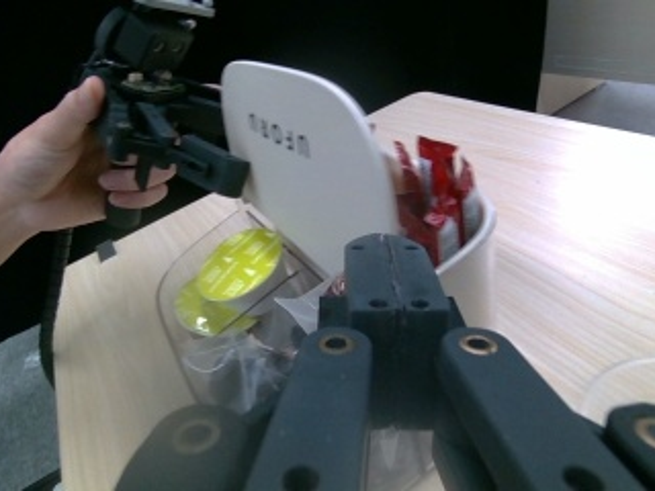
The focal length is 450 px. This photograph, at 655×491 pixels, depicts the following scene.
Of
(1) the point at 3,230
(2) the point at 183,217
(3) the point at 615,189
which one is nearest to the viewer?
(1) the point at 3,230

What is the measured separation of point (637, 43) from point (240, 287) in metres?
1.778

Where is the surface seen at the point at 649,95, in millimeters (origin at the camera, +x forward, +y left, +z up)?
(1712, -1284, 599)

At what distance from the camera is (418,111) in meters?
0.658

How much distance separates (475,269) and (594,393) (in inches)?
5.51

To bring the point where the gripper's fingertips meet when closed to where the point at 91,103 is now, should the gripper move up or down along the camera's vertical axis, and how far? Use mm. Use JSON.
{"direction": "up", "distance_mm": 90}

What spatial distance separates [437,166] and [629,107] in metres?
1.931

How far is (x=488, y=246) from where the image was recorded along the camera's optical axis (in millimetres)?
189

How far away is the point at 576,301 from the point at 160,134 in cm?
29.3

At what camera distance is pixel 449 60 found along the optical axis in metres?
1.238

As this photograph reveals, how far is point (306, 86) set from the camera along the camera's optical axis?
16.2 cm

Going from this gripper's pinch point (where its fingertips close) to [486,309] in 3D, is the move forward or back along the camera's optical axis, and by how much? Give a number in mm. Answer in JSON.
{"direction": "forward", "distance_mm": 100}

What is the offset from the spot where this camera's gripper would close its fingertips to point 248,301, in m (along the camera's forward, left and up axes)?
(0.128, 0.055, -0.024)

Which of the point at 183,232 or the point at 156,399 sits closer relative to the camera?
the point at 156,399

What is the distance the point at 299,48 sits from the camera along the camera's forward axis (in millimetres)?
1106

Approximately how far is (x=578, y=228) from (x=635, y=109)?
1.687 meters

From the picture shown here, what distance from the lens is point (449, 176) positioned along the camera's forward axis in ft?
0.629

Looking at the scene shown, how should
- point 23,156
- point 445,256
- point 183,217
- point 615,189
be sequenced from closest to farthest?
point 445,256, point 23,156, point 615,189, point 183,217

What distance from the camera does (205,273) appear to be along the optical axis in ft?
0.847

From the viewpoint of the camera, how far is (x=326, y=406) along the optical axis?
0.187ft

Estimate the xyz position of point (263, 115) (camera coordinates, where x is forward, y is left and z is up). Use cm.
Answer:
(20.8, 3.0, 6.0)

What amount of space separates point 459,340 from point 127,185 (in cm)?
28.8

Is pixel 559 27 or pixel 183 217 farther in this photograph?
pixel 559 27

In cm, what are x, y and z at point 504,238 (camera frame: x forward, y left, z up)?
(38.4, -15.5, 0.6)

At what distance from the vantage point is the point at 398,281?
3.57 inches

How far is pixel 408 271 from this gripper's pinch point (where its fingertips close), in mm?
18

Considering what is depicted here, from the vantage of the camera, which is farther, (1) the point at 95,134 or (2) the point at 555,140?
(2) the point at 555,140
